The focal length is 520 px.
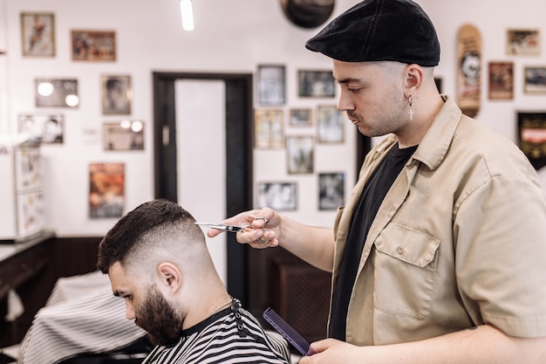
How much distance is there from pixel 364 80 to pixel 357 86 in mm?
26

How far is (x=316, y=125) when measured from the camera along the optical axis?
429 cm

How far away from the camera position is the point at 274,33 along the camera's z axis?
4.21 meters

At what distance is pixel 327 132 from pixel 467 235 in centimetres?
330

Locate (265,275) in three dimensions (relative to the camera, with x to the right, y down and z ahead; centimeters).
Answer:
(-6, 78, 432)

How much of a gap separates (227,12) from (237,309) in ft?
10.6

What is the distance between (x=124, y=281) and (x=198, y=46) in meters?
3.11

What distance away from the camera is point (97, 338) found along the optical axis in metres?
2.33

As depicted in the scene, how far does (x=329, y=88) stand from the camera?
14.0ft

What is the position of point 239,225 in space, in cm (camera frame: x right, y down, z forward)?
(-10, 13, 150)

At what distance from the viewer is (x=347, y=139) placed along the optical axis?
14.2ft

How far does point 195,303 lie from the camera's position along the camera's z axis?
139 cm

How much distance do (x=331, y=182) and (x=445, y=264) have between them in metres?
3.23

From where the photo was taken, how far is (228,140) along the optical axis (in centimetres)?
429

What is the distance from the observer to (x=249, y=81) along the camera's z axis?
420cm

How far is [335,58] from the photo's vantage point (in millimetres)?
1188

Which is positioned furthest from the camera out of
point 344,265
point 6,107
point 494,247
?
point 6,107

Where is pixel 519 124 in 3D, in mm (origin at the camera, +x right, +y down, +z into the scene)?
(2112, -493, 4441)

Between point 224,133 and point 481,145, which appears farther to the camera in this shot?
point 224,133

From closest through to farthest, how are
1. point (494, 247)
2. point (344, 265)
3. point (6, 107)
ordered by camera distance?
point (494, 247) < point (344, 265) < point (6, 107)

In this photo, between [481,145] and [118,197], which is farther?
[118,197]

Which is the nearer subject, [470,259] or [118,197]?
[470,259]

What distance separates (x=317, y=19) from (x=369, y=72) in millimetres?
3163
